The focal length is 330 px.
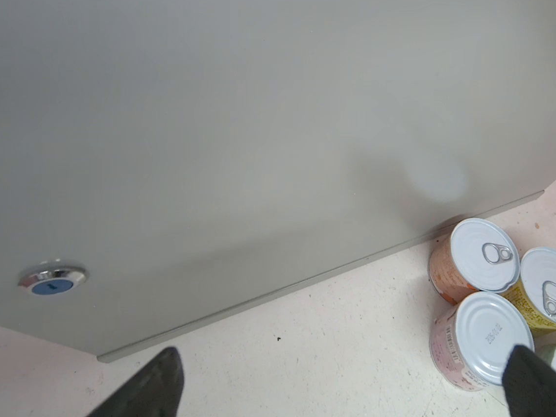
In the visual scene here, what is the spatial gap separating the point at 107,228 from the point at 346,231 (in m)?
0.171

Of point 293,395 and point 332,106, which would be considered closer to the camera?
point 332,106

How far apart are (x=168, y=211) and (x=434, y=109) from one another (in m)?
0.147

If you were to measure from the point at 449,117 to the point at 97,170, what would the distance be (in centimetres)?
17.5

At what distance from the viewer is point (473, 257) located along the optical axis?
0.307m

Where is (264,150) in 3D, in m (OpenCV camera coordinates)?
(-0.005, -0.026, 0.155)

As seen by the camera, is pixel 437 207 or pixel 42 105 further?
pixel 437 207

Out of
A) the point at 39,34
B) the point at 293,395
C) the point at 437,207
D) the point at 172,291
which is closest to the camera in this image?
the point at 39,34

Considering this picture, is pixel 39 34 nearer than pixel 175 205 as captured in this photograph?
Yes

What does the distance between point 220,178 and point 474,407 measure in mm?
324

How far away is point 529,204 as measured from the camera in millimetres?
398

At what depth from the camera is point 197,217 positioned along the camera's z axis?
187mm

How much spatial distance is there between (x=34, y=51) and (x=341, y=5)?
0.086 metres

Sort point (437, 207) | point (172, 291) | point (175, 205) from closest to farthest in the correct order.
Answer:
point (175, 205) → point (172, 291) → point (437, 207)

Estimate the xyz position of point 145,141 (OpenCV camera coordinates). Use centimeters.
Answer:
(-4.7, -2.4, 13.2)

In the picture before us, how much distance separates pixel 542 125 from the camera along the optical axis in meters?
0.222

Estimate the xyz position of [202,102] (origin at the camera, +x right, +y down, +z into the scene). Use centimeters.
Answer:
(-2.6, -3.6, 12.3)

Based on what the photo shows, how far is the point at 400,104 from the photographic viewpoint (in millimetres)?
153

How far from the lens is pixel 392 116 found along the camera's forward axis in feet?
0.524

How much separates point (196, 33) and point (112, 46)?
22 mm

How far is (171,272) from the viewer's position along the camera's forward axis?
233 millimetres

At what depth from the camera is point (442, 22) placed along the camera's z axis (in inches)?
4.59

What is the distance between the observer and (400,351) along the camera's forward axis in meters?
0.329
